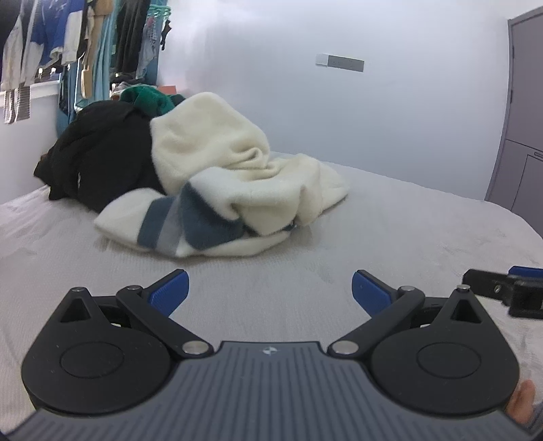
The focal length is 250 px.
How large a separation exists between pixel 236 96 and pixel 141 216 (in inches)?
71.11

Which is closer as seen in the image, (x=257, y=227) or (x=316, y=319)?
(x=316, y=319)

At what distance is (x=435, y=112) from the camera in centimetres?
146.5

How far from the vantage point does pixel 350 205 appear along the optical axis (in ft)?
2.030

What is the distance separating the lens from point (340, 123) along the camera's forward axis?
5.715ft

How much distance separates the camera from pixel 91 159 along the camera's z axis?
0.449 metres

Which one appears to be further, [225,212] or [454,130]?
[454,130]

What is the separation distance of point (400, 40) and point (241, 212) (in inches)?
72.73

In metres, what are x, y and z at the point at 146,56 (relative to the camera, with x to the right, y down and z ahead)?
(-0.965, -1.211, 1.491)

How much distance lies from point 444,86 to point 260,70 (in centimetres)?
141.3

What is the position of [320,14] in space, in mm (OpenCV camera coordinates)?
(354, -1505, 1451)

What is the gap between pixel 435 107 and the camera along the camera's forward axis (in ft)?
4.753

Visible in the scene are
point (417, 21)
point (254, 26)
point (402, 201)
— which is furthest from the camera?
point (254, 26)

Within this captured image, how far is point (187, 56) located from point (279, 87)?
3.102 feet

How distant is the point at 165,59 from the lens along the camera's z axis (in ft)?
6.450

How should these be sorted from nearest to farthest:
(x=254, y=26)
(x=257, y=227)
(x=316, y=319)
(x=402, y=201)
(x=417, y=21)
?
1. (x=316, y=319)
2. (x=257, y=227)
3. (x=402, y=201)
4. (x=417, y=21)
5. (x=254, y=26)

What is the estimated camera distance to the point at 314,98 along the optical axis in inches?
68.23

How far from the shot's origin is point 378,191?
2.392ft

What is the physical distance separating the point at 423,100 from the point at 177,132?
173.4 centimetres

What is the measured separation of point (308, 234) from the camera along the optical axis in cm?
48.0

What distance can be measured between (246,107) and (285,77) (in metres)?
0.394

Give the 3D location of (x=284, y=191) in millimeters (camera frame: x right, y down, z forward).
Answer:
(19, -38, 412)
